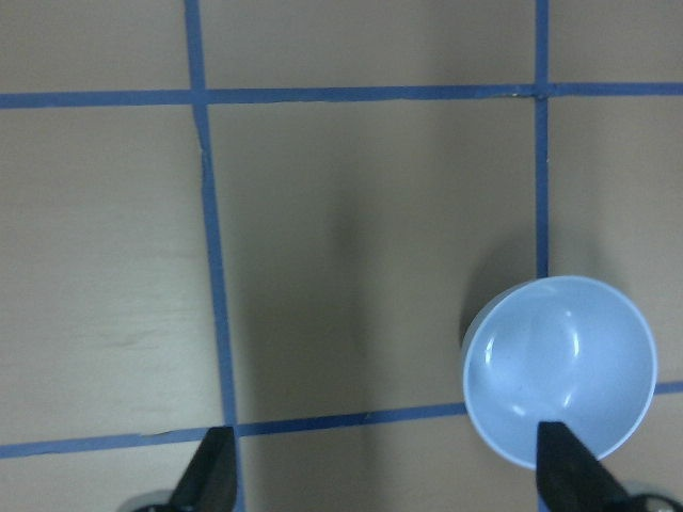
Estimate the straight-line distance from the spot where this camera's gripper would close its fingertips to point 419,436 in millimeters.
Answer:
236

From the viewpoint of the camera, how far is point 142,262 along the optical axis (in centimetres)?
33.9

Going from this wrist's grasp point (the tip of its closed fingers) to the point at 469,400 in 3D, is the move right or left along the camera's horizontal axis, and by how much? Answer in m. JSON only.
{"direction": "right", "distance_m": 0.071}

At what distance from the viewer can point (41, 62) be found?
0.318 m

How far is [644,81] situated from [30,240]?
45.0cm

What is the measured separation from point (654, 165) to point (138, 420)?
42.6 cm

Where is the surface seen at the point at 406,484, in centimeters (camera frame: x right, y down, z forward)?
(4.7, 17.4, 38.0)

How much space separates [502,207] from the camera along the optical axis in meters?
0.366

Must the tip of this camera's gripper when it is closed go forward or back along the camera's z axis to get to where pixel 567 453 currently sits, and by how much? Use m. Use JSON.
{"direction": "back", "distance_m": 0.035}

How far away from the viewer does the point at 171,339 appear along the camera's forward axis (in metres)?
0.347

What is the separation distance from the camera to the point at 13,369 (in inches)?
13.22

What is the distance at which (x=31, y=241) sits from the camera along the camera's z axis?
0.328m

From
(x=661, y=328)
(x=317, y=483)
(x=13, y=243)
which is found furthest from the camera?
(x=661, y=328)

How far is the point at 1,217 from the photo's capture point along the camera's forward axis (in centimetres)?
32.4

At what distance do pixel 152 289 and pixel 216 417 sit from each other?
0.103 m

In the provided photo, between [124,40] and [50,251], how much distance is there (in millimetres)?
148

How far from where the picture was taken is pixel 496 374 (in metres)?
0.373

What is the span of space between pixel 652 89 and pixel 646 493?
12.84 inches

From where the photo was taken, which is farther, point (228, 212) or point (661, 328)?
point (661, 328)

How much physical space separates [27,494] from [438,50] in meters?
0.425

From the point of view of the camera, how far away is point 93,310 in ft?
1.109

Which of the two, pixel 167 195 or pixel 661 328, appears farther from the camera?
pixel 661 328

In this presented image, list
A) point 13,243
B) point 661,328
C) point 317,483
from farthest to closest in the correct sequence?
point 661,328 → point 317,483 → point 13,243

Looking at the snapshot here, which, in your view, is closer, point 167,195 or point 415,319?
point 167,195

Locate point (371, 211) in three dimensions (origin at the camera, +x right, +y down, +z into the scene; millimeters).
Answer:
(20, -33, 354)

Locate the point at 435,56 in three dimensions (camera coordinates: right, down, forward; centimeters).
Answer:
(6.4, -14.2, 34.8)

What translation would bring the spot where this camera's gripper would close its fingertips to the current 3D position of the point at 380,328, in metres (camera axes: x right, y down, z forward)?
(0.014, -0.006, 0.204)
